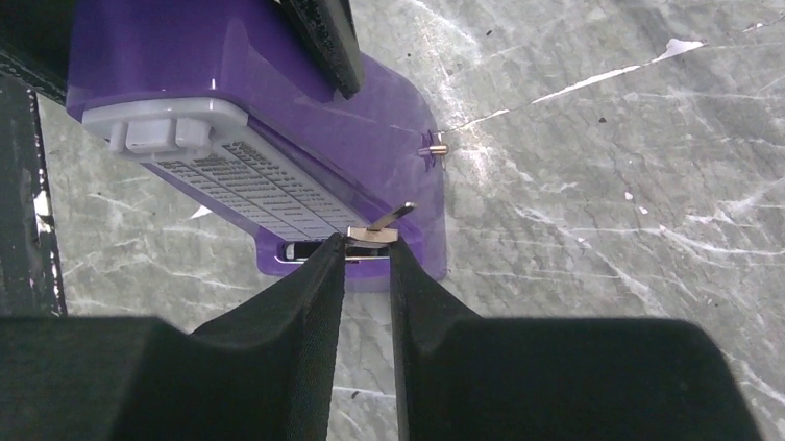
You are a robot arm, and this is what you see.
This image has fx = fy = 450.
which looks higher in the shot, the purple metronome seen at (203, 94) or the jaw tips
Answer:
The purple metronome seen at (203, 94)
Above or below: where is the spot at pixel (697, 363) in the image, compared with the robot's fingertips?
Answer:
Below
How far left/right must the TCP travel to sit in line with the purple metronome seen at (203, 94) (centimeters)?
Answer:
Left 2.6 centimeters
